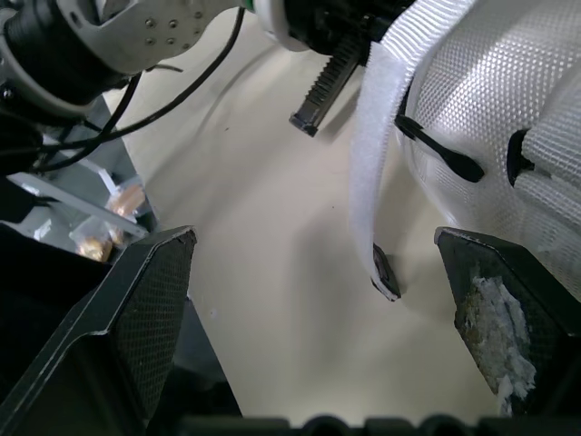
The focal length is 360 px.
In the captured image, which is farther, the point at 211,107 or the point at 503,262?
the point at 211,107

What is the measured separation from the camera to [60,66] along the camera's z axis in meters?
0.185

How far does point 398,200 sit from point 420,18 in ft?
0.254

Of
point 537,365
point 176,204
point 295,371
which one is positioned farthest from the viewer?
point 176,204

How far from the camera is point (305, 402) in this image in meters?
0.133

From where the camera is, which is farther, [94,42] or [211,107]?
[211,107]

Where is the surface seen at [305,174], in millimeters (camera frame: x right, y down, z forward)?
(8, -24, 181)

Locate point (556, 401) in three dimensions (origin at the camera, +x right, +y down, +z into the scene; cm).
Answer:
(4.6, 3.1, 6.0)

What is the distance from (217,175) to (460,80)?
156 mm

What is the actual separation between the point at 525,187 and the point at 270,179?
13.0cm

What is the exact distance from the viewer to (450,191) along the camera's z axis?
0.120 m

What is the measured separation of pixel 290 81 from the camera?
219 millimetres

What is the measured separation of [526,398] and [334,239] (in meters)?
0.098

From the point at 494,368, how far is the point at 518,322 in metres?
0.013

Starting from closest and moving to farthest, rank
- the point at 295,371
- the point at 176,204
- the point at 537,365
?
the point at 537,365 < the point at 295,371 < the point at 176,204

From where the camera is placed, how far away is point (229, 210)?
0.201 m

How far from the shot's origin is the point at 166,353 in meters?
0.077

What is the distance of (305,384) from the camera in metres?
0.136

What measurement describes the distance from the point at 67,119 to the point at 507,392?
0.836ft

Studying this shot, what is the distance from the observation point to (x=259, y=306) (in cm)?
16.3

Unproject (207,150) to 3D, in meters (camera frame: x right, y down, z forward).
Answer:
(-0.055, -0.049, 0.238)

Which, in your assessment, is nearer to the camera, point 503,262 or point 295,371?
point 503,262

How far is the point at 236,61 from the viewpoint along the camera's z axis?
260 millimetres
